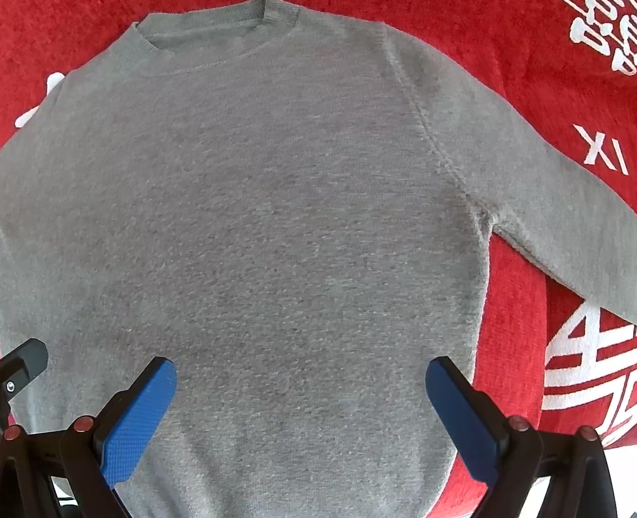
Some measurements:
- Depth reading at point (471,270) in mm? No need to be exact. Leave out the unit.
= 141
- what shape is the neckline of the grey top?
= it's a rounded crew neck.
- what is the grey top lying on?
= a red cloth with white markings
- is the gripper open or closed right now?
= it's open
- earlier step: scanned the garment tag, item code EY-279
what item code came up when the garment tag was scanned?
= EY-279
